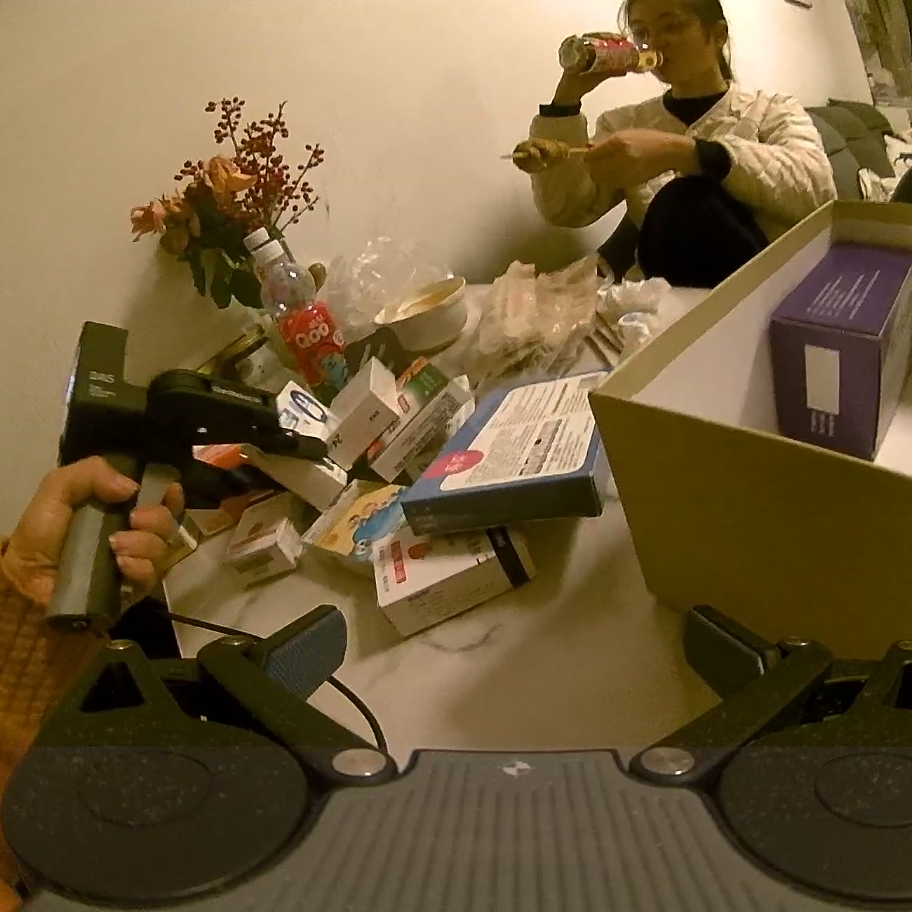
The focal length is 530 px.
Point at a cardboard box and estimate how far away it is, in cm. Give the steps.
Position in the image: (430, 581)
Endpoints: (377, 594), (517, 532)
Apparent size = sqrt((517 - 377)**2 + (594 - 532)**2) = 153 px
Real size ~ 8.1 cm
Distance from the camera = focal length * real size / apparent size = 530 * 8.1 / 153 = 28.1 cm
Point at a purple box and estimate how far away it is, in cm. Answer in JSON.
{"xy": [839, 334], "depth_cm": 21.7}
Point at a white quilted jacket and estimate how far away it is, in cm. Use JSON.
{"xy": [781, 175], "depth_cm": 50.3}
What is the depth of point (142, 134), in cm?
46.0
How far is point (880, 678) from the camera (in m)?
0.07
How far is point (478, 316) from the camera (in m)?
0.59
